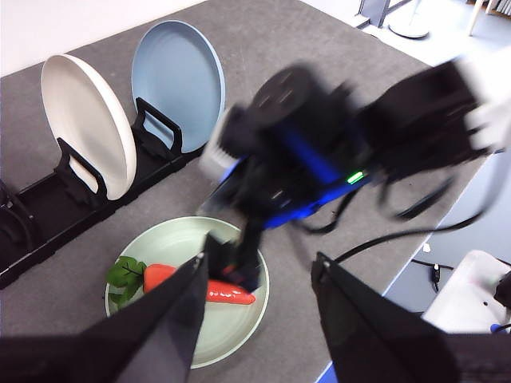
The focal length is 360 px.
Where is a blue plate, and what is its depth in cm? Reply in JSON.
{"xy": [176, 71], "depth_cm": 59.1}
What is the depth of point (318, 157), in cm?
25.1
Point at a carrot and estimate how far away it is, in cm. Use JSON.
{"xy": [220, 291], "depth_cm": 45.9}
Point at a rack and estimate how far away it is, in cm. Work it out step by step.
Location: (43, 215)
Edges: (61, 157), (103, 219)
Apparent size = √((103 − 61)² + (219 − 157)²) = 75 px
Physical size ≈ 11.9 cm
Distance from the camera = focal length × physical size ÷ apparent size = 360 × 11.9 ÷ 75 = 57.1 cm
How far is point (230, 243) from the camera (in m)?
0.351
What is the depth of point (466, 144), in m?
0.250
